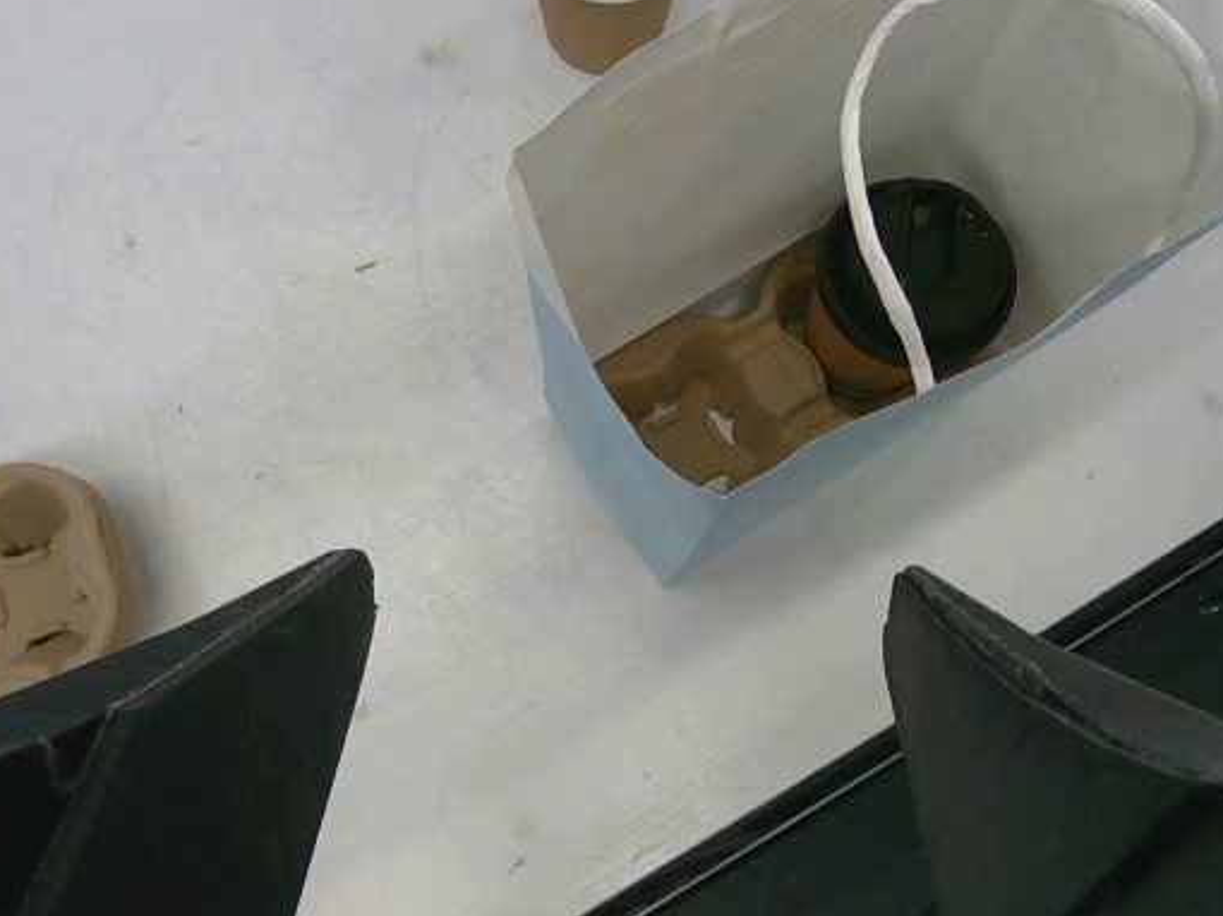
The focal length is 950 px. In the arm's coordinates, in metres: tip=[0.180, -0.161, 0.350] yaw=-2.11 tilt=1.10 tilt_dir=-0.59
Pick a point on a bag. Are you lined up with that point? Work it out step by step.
Bag: at (691, 166)
Going straight down, the gripper lands at: (589, 643)
Error right in the picture ~ 0.027 m
Error up in the picture ~ 0.159 m
Picture right, in the arm's axes = (cos(yaw), sin(yaw)) = (cos(-2.11), sin(-2.11)) = (-0.513, -0.858)
Picture up, in the arm's axes = (-sin(yaw), cos(yaw)) = (0.858, -0.513)
Move = error right * picture right + error up * picture up = 0.027 * (-0.513, -0.858) + 0.159 * (0.858, -0.513) = (0.123, -0.105) m
New position = tip + move = (0.180, -0.161) + (0.123, -0.105) = (0.303, -0.266) m
Distance to move = sqrt(0.123**2 + (-0.105)**2) = 0.162 m
Lined up (within 0.02 m)? 0.162 >= 0.02, so no
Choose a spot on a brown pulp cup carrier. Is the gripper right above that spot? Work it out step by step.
Brown pulp cup carrier: at (15, 598)
Going straight down, the gripper lands at: (589, 643)
Error right in the picture ~ -0.273 m
Error up in the picture ~ 0.016 m
Picture right, in the arm's axes = (cos(yaw), sin(yaw)) = (cos(-2.11), sin(-2.11)) = (-0.513, -0.858)
Picture up, in the arm's axes = (-sin(yaw), cos(yaw)) = (0.858, -0.513)
Move = error right * picture right + error up * picture up = -0.273 * (-0.513, -0.858) + 0.016 * (0.858, -0.513) = (0.154, 0.226) m
New position = tip + move = (0.180, -0.161) + (0.154, 0.226) = (0.334, 0.065) m
Distance to move = sqrt(0.154**2 + 0.226**2) = 0.273 m
Lined up (within 0.02 m)? 0.273 >= 0.02, so no
